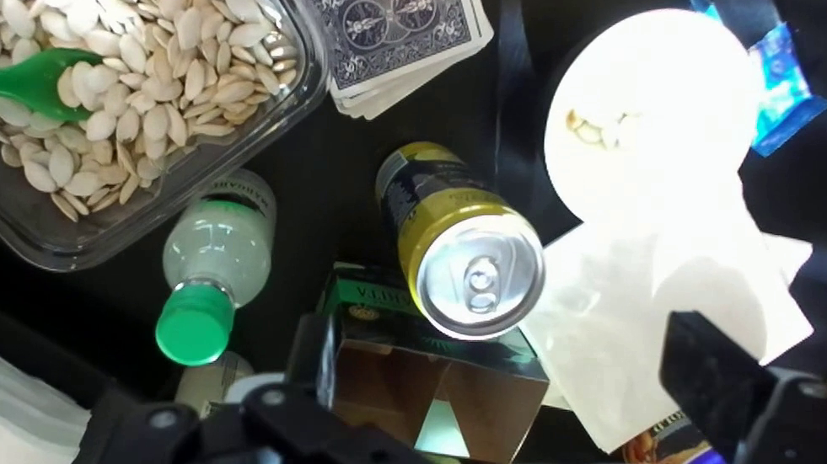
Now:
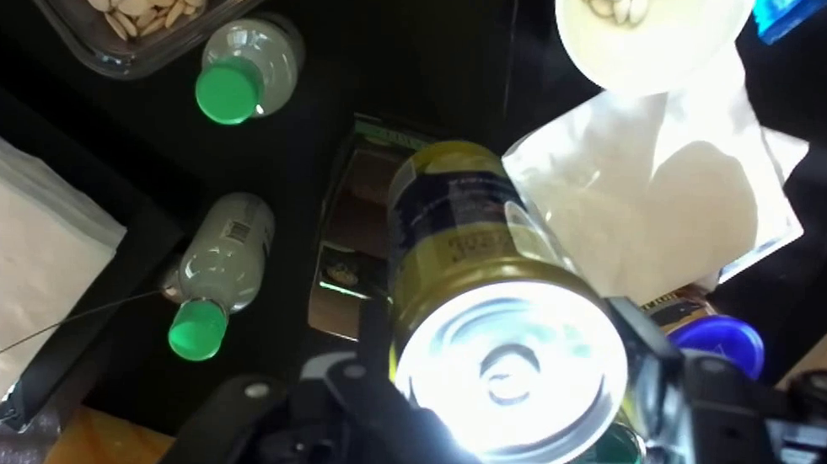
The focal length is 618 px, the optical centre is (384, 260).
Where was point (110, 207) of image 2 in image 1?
[70, 389]
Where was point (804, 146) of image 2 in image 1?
[807, 247]
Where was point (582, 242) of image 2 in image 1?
[586, 364]
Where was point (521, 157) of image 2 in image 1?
hidden
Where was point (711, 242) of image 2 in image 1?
hidden
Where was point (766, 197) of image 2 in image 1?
[771, 303]
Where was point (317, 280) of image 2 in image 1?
out of view
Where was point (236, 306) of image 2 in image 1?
out of view
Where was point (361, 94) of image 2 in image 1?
[339, 239]
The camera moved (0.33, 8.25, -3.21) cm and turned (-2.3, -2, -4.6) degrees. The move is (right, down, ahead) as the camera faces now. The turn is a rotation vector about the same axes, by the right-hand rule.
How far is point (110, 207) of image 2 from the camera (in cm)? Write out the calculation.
Match in image 1: (70, 389)
Lens distortion: small
Corrected for the turn = (70, 389) rotated by (2.3, 2, 4.6) degrees = (91, 337)
Parallax in y = 337 - 207 = 130 px
Pixels from centre = 337 - 260 = 77 px
Depth = (focal length × move down - pixels from centre × move ahead) / parallax = (618 × 8.25 - 77 × (-3.21)) / 130 = (5098.5 - (-247.17)) / 130 = 5345.67 / 130 = 41.1 cm
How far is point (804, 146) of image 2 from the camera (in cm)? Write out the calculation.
Match in image 1: (807, 247)
Lens distortion: small
Corrected for the turn = (807, 247) rotated by (2.3, 2, 4.6) degrees = (840, 257)
Parallax in y = 257 - 146 = 111 px
Pixels from centre = 257 - 260 = -3 px
Depth = (focal length × move down - pixels from centre × move ahead) / parallax = (618 × 8.25 - (-3) × (-3.21)) / 111 = (5098.5 - 9.63) / 111 = 5088.87 / 111 = 45.8 cm
